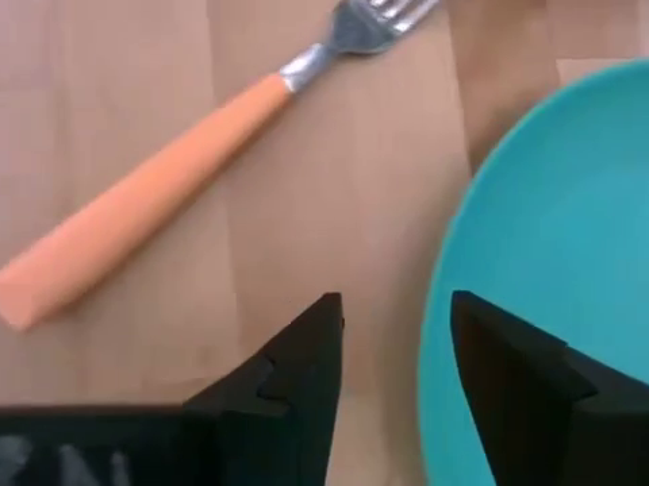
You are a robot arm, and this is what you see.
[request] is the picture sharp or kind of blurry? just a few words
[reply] kind of blurry
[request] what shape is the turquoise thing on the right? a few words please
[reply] round, with a curved edge
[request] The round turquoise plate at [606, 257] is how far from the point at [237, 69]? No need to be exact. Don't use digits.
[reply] Sixteen centimetres.
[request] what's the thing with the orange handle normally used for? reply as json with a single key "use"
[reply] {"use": "eating food"}
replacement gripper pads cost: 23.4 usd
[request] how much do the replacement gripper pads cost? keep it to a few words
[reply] 23.4 usd
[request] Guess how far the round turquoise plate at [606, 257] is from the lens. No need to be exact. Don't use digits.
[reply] Seventeen centimetres.
